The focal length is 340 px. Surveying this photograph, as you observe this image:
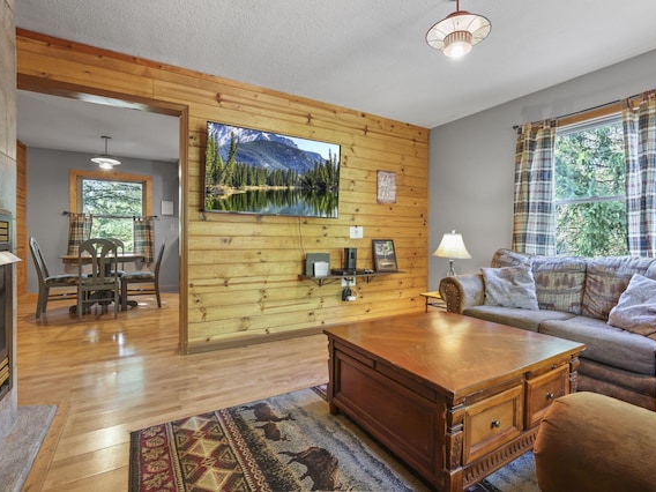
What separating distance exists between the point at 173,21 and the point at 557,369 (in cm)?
310

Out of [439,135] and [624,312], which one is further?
[439,135]

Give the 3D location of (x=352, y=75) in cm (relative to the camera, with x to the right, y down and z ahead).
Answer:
(23, -154, 309)

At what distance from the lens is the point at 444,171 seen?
433cm

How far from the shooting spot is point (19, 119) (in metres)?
4.31

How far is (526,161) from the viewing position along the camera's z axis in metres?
3.35

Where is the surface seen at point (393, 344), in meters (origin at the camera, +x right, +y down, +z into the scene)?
(0.34, 0.51, 1.76)

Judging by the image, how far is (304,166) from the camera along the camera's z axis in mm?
3485

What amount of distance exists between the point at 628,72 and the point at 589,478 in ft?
11.4

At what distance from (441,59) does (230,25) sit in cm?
166

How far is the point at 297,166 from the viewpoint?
345 centimetres

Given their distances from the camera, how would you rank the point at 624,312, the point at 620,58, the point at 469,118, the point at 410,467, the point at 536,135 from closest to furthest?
the point at 410,467, the point at 624,312, the point at 620,58, the point at 536,135, the point at 469,118

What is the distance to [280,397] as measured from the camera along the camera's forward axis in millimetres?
2196

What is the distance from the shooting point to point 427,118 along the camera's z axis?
4.17m

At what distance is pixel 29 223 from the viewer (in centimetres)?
561

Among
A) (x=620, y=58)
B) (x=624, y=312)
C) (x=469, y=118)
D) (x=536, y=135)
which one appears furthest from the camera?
(x=469, y=118)

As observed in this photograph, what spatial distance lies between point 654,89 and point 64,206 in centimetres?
763

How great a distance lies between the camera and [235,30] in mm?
2437

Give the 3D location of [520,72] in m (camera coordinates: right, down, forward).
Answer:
(1.68, -1.52, 2.97)

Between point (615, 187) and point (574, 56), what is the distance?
115 cm

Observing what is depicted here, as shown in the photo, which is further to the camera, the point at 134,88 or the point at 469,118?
the point at 469,118

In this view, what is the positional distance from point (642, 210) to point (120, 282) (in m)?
5.62

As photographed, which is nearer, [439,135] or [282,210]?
[282,210]
